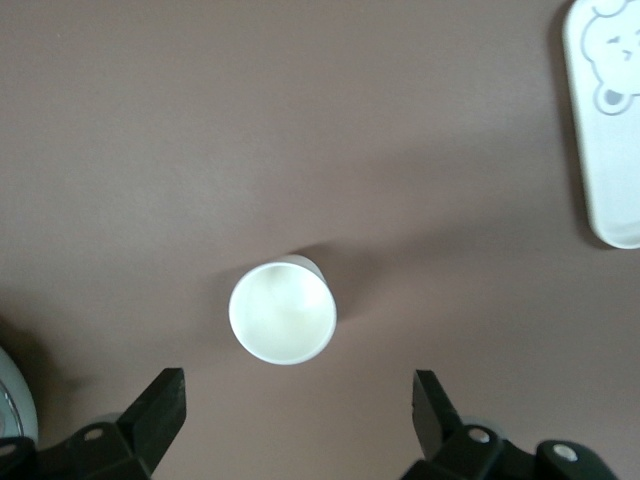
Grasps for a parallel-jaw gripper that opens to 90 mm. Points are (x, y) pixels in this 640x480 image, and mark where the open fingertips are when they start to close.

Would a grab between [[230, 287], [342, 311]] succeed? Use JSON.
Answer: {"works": true}

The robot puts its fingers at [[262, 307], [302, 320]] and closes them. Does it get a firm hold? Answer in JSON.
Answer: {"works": false, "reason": "misses"}

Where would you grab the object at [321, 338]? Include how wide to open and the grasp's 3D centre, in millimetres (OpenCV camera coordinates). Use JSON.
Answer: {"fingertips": [[230, 287], [340, 322]], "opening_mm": 90, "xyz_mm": [-29, 48, 305]}

